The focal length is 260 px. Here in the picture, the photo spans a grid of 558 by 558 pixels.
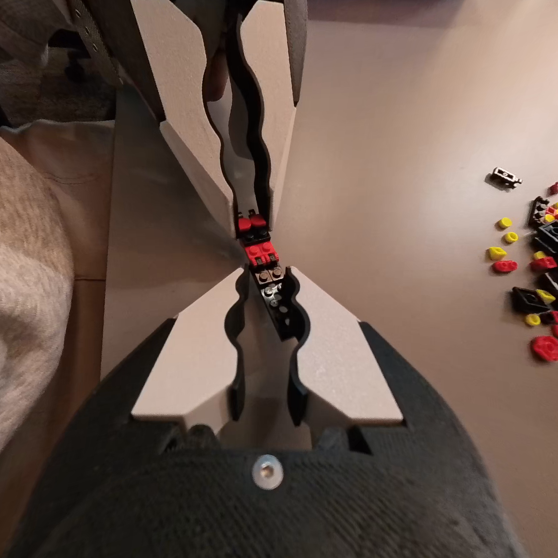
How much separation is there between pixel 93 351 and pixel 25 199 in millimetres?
91

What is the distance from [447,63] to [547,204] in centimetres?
16.9

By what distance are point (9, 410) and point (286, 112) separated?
19.3cm

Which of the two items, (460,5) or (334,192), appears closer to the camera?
(334,192)

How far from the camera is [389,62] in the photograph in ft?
0.86

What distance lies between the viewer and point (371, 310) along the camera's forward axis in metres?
0.17

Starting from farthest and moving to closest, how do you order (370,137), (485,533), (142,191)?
1. (370,137)
2. (142,191)
3. (485,533)

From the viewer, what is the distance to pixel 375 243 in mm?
188

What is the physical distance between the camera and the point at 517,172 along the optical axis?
0.764 ft

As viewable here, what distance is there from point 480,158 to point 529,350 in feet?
0.52

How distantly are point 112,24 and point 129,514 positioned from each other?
0.503 ft

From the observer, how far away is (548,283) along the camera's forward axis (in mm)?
190

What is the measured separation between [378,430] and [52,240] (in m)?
0.18

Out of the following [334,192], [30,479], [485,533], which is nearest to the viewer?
[485,533]

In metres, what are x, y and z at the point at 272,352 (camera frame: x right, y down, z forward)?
(-0.004, 0.043, 0.150)

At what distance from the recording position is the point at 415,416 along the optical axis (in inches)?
2.50

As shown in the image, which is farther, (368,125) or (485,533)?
(368,125)

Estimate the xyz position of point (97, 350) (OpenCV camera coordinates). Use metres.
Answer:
(-0.106, 0.042, 0.145)

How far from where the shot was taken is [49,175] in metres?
0.20

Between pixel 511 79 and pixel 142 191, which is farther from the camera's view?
pixel 511 79

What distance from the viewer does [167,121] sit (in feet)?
0.38

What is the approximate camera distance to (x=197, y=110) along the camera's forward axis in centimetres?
12.1

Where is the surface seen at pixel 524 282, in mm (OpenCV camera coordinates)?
(173, 3, 193)
